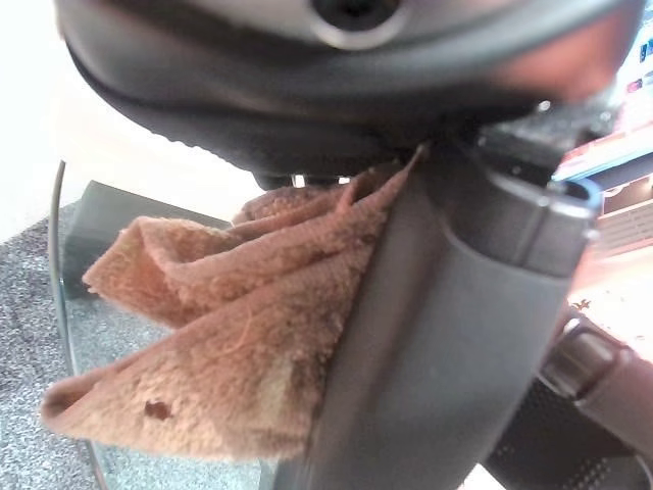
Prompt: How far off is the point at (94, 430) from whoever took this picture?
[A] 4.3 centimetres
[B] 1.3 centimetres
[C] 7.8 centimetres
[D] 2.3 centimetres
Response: C

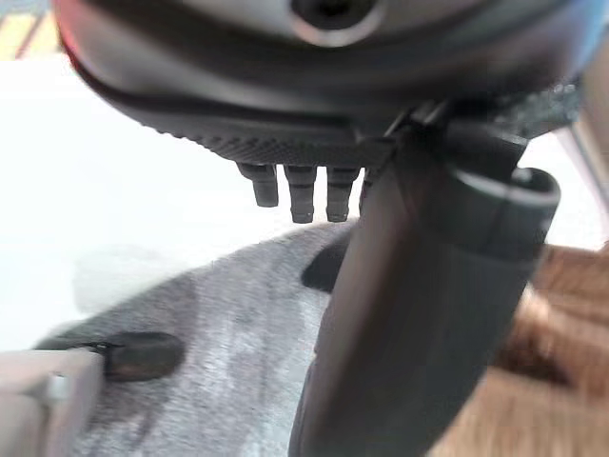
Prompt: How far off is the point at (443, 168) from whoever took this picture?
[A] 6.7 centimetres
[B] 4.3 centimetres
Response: A

